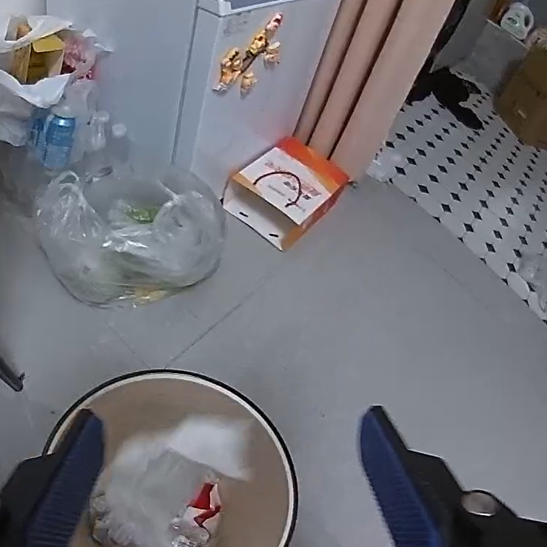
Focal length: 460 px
Q1. If the round beige trash bin located at <132, 404> were knocked straight sideways toward the closer of the photo's left and right edges, which edge would it head for, left or right?
A1. Left.

Q2. From which side should air be blown at the round beige trash bin located at <132, 404> to move it toward the photo's middle, left or right?
A2. Left.

